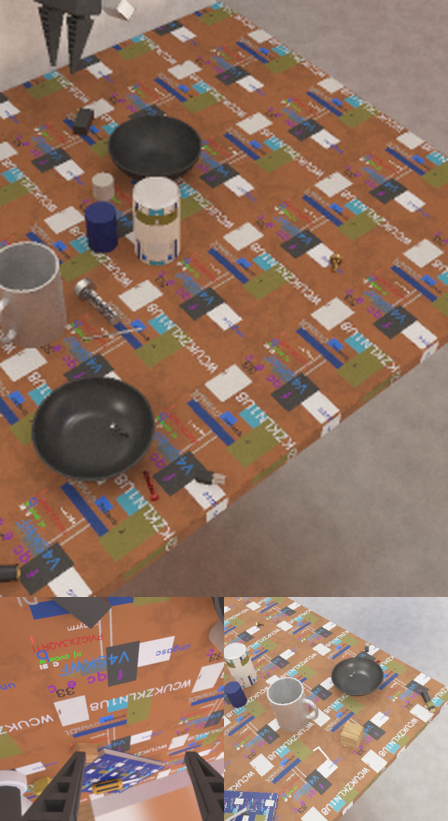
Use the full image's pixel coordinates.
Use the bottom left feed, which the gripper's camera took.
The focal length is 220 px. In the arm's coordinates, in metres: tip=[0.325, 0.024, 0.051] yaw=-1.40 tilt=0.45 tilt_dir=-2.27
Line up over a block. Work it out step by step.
Block: pixel (88, 750)
Where the gripper would land: (83, 623)
Gap right in the image ~ -0.020 m (measured parallel to the ground, though from here the point appears right of the landing spot)
Gap up in the image ~ -0.208 m
Image right, in the arm's axes = (cos(yaw), sin(yaw)) = (cos(-1.40), sin(-1.40)) = (0.170, -0.985)
Image up, in the arm's axes = (-sin(yaw), cos(yaw)) = (0.985, 0.170)
Move = gap right * image right + gap up * image up = -0.020 * (0.170, -0.985) + (-0.208) * (0.985, 0.170) = (-0.208, -0.016) m
Target = tip + move = (0.325, 0.024) + (-0.208, -0.016) = (0.117, 0.008) m
Length of the move = sqrt((-0.208)**2 + (-0.016)**2) = 0.209 m
Lined up already (within 0.02 m)? 0.209 >= 0.02, so no
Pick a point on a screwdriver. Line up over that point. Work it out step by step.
Screwdriver: pixel (111, 785)
Where the gripper would land: (83, 623)
Gap right in the image ~ 0.010 m
Gap up in the image ~ -0.362 m
Image right, in the arm's axes = (cos(yaw), sin(yaw)) = (cos(-1.40), sin(-1.40)) = (0.170, -0.985)
Image up, in the arm's axes = (-sin(yaw), cos(yaw)) = (0.985, 0.170)
Move = gap right * image right + gap up * image up = 0.010 * (0.170, -0.985) + (-0.362) * (0.985, 0.170) = (-0.355, -0.071) m
Target = tip + move = (0.325, 0.024) + (-0.355, -0.071) = (-0.030, -0.047) m
Length of the move = sqrt((-0.355)**2 + (-0.071)**2) = 0.362 m
Lined up already (within 0.02 m)? 0.362 >= 0.02, so no
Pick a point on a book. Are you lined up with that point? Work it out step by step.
Book: pixel (118, 769)
Where the gripper would land: (83, 623)
Gap right in the image ~ 0.030 m
Gap up in the image ~ -0.323 m
Image right, in the arm's axes = (cos(yaw), sin(yaw)) = (cos(-1.40), sin(-1.40)) = (0.170, -0.985)
Image up, in the arm's axes = (-sin(yaw), cos(yaw)) = (0.985, 0.170)
Move = gap right * image right + gap up * image up = 0.030 * (0.170, -0.985) + (-0.323) * (0.985, 0.170) = (-0.313, -0.084) m
Target = tip + move = (0.325, 0.024) + (-0.313, -0.084) = (0.012, -0.060) m
Length of the move = sqrt((-0.313)**2 + (-0.084)**2) = 0.324 m
Lined up (within 0.02 m)? 0.324 >= 0.02, so no
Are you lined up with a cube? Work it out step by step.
Cube: pixel (41, 784)
Where the gripper would land: (83, 623)
Gap right in the image ~ -0.113 m
Gap up in the image ~ -0.290 m
Image right, in the arm's axes = (cos(yaw), sin(yaw)) = (cos(-1.40), sin(-1.40)) = (0.170, -0.985)
Image up, in the arm's axes = (-sin(yaw), cos(yaw)) = (0.985, 0.170)
Move = gap right * image right + gap up * image up = -0.113 * (0.170, -0.985) + (-0.290) * (0.985, 0.170) = (-0.305, 0.062) m
Target = tip + move = (0.325, 0.024) + (-0.305, 0.062) = (0.020, 0.086) m
Length of the move = sqrt((-0.305)**2 + 0.062**2) = 0.311 m
Lined up (within 0.02 m)? 0.311 >= 0.02, so no
